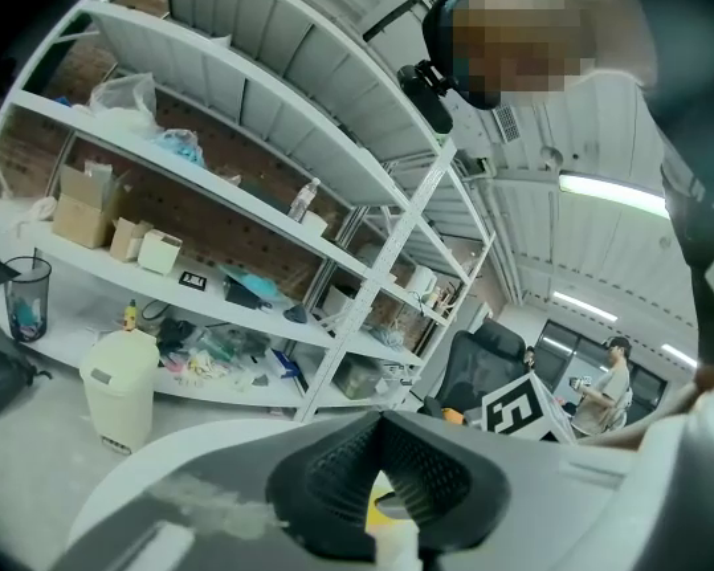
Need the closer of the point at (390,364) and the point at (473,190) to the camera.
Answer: The point at (390,364).
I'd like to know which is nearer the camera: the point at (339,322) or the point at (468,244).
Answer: The point at (339,322).
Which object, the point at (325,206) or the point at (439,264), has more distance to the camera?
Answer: The point at (439,264).
